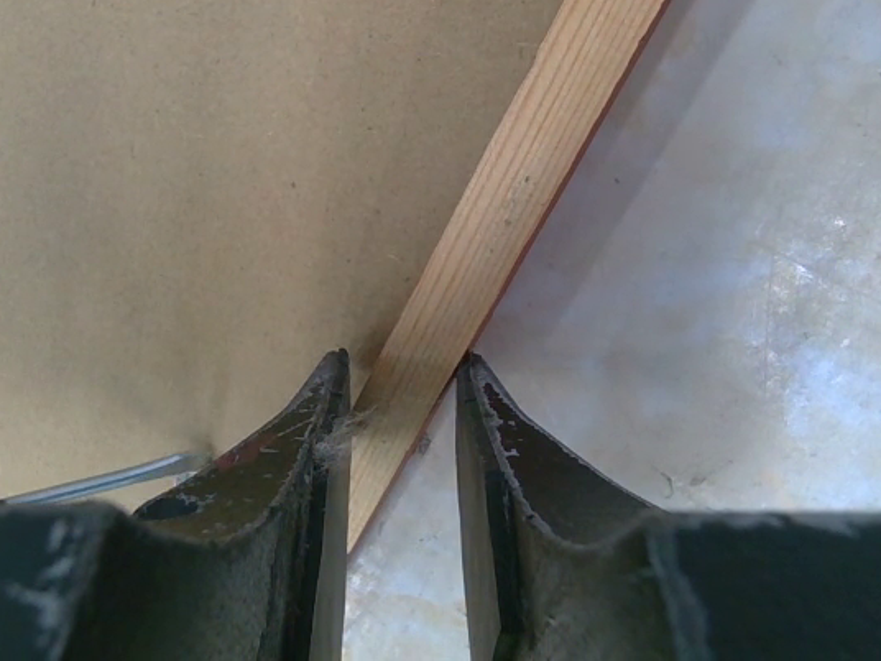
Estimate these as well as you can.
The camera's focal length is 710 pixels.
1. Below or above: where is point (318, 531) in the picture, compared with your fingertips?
Point (318, 531) appears below the fingertips in the picture.
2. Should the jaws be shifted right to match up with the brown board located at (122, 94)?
no
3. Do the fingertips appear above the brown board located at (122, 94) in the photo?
No.
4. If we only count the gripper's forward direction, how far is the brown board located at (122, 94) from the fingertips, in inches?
Roughly 2.0 inches ahead of the tips.
